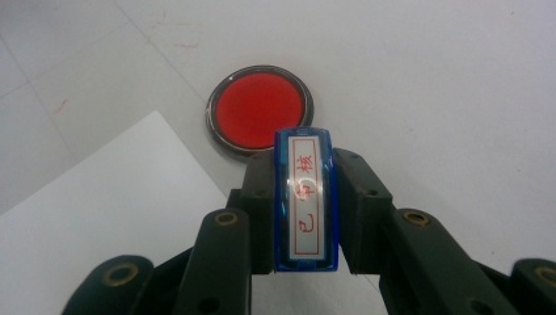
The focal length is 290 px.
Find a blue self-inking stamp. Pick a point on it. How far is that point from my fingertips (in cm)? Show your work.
Where the fingertips would meet: pixel (300, 173), depth ≈ 11.2 cm
Blue self-inking stamp: pixel (306, 206), depth ≈ 8.4 cm
Ahead = object depth - fingertip depth = 8.4 - 11.2 = -2.8 cm
Right of the fingertips ≈ 0.0 cm
Down from the fingertips ≈ 0.8 cm
Total distance = sqrt(ahead^2 + right^2 + down^2) = sqrt((-2.8)^2 + 0.0^2 + 0.8^2) = 2.9 cm
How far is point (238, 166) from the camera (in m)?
0.18
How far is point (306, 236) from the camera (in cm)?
8.2
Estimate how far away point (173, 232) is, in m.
0.17
